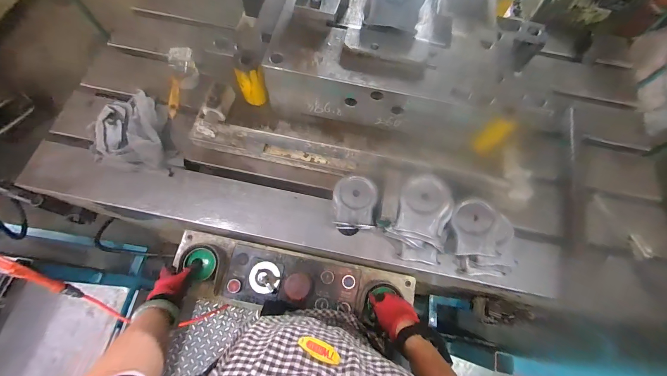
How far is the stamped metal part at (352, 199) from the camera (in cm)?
64.0
